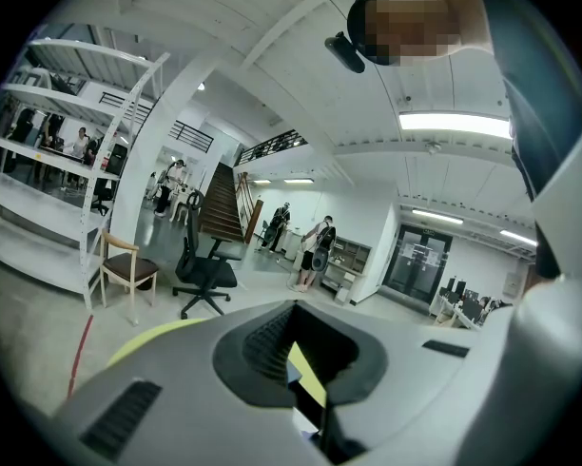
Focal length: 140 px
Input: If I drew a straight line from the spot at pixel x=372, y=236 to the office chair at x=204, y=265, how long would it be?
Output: 2.90 m
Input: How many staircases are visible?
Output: Just one.
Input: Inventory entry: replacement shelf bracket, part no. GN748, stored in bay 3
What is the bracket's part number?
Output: The bracket's part number is GN748.
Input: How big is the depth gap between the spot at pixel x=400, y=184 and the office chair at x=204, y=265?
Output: 1.29 m
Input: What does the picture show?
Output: A fisheye view past a pale gripper shows a bright, white-walled workspace with shelves, chairs, a staircase and several people.
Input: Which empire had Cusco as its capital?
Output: Cusco was the capital of the Inca Empire.
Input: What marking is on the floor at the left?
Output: There is a thin red line on the floor.
